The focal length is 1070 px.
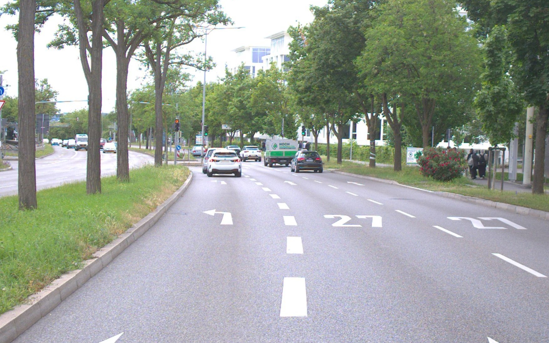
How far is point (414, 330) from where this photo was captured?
351 inches

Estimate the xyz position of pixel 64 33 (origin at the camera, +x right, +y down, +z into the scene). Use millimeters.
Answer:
(-7741, -5032, 39387)

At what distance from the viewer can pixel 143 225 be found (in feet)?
60.9

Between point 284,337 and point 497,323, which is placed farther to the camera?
point 497,323

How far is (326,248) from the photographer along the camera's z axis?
16.5 meters

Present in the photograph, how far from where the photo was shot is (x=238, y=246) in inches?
660

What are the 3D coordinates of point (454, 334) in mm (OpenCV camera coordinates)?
(1466, 1317, 8781)

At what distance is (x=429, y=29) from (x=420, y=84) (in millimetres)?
2624

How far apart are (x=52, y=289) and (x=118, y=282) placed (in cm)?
181

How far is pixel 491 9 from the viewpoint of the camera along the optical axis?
3297cm

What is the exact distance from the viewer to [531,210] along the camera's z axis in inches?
1087

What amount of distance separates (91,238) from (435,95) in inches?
1528

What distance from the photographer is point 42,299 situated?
31.0 ft

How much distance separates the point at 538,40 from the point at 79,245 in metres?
23.8

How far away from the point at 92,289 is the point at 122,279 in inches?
33.8

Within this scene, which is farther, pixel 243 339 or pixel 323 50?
pixel 323 50

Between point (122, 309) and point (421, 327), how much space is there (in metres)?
2.79

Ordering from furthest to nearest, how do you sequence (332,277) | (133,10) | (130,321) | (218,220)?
(133,10) → (218,220) → (332,277) → (130,321)

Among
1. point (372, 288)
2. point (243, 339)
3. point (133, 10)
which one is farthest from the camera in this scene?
point (133, 10)

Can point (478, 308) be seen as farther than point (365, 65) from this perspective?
No

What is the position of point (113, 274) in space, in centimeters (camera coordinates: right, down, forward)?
(-188, 120, 1256)

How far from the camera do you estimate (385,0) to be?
5660 cm

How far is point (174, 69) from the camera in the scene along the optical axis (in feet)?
187
